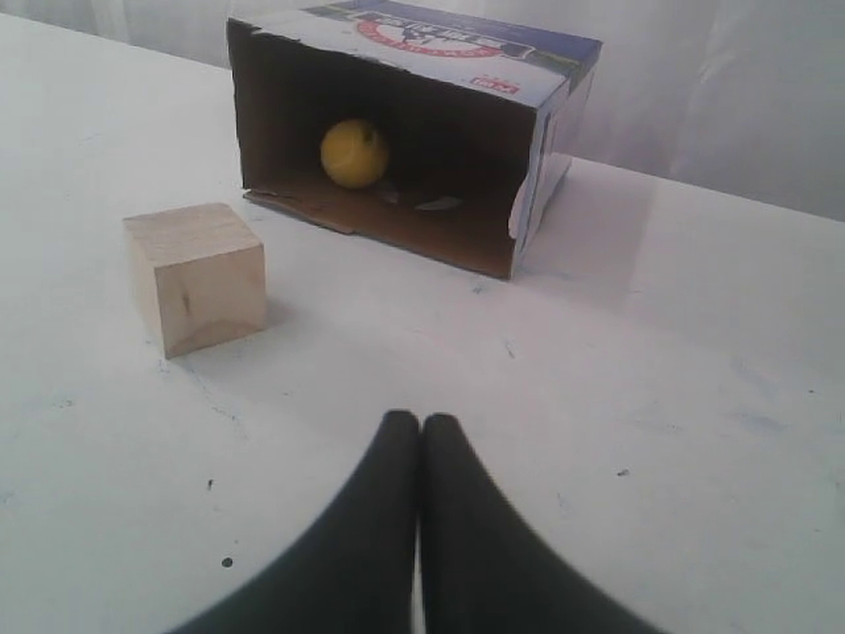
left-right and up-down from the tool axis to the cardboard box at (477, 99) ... Right by 4.2 centimetres, up by 3.8 centimetres.
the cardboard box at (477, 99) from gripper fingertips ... 35.8 centimetres.
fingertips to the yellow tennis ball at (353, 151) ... 44.2 centimetres.
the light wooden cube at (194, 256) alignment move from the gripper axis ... Left by 11.9 centimetres, down by 3.6 centimetres.
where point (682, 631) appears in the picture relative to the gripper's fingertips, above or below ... Below.
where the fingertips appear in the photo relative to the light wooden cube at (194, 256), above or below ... Below.
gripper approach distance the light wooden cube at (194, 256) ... 23.8 centimetres.
